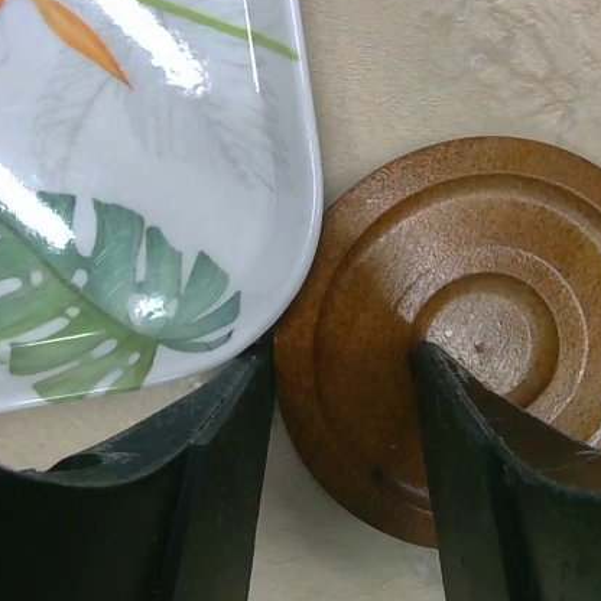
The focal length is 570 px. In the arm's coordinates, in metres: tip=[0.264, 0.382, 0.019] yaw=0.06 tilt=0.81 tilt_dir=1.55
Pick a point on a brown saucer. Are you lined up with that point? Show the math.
Brown saucer: pixel (496, 249)
Where the gripper would land if lowered vertically: (342, 355)
Gap right in the image: about 0.039 m
Gap up in the image: about 0.028 m
Image right, in the arm's axes = (cos(yaw), sin(yaw)) = (cos(0.06), sin(0.06)) = (0.998, 0.060)
Image up, in the arm's axes = (-sin(yaw), cos(yaw)) = (-0.060, 0.998)
Move = gap right * image right + gap up * image up = 0.039 * (0.998, 0.060) + 0.028 * (-0.060, 0.998) = (0.037, 0.030) m
Target = tip + move = (0.264, 0.382) + (0.037, 0.030) = (0.301, 0.412) m
Distance to move = sqrt(0.037^2 + 0.030^2) = 0.048 m
Lined up (within 0.02 m)? 0.048 >= 0.02, so no
